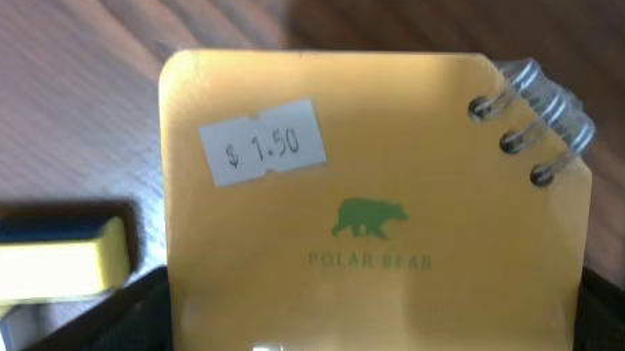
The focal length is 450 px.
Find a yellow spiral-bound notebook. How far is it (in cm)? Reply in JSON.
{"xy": [376, 174], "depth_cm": 8.1}
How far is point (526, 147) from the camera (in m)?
0.080
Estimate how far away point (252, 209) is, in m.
0.082
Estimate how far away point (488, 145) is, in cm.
8.0
